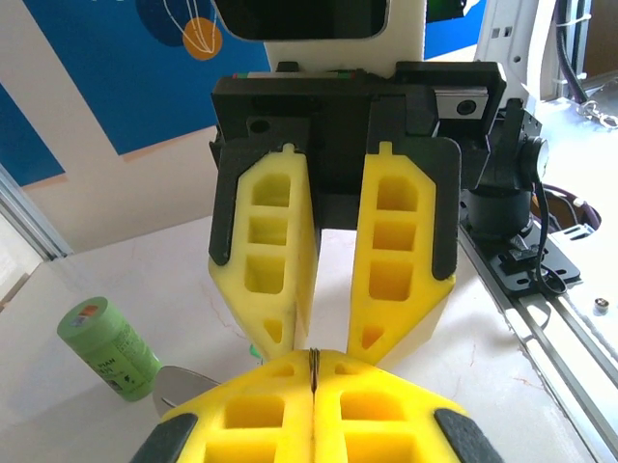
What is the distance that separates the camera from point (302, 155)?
0.356 ft

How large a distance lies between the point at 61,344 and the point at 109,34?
46.5 centimetres

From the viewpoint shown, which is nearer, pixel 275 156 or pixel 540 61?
pixel 275 156

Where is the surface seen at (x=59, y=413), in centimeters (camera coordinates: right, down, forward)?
(-27.0, 19.7, 40.5)

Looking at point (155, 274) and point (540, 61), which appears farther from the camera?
point (155, 274)

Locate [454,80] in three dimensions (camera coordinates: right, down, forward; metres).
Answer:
(0.046, -0.048, 0.121)

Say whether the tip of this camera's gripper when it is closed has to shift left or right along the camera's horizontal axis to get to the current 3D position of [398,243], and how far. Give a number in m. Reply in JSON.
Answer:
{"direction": "right", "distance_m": 0.022}

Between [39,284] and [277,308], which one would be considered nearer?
[277,308]

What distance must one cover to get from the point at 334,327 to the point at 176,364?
0.589 feet

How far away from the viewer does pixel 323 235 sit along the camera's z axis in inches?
20.59

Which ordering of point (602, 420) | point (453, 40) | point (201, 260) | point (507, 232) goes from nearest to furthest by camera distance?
point (602, 420) → point (507, 232) → point (201, 260) → point (453, 40)

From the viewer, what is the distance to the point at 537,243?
1.286 ft

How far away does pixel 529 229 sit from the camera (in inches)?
15.89

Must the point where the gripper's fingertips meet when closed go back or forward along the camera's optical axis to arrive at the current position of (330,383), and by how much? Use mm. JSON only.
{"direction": "back", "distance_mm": 19}

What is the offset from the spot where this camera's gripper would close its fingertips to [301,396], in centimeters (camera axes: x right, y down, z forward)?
(-0.3, -0.4, -2.3)

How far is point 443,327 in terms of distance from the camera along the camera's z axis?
355 millimetres

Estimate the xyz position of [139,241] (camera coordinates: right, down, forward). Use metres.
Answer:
(-0.301, 0.019, 0.670)

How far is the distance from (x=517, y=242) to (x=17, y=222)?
84.5 cm

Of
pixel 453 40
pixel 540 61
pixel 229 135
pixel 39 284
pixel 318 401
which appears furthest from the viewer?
pixel 39 284

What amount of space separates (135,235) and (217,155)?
723 mm

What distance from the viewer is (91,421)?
0.385 metres

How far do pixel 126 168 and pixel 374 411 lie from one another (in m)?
0.740

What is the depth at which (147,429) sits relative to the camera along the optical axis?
1.172ft

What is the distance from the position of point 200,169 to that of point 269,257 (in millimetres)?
652

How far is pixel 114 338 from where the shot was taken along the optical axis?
1.153ft

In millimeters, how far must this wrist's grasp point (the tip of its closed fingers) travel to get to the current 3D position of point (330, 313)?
321

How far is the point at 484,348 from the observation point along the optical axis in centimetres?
32.6
